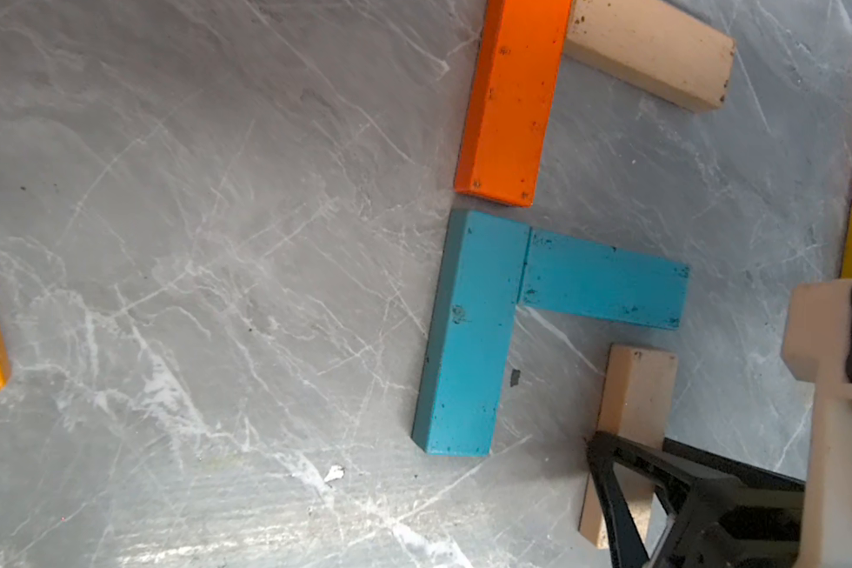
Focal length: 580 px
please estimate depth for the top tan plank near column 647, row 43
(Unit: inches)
Somewhere near 9.5 in.

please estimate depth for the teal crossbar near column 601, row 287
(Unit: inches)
Somewhere near 9.8 in.

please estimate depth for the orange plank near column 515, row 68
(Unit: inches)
Somewhere near 8.6 in.

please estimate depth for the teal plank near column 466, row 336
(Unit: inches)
Somewhere near 8.9 in.

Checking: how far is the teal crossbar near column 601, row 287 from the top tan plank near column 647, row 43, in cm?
About 9.6 cm apart.

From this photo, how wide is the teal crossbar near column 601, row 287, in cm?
Best guess: 2.9 cm.

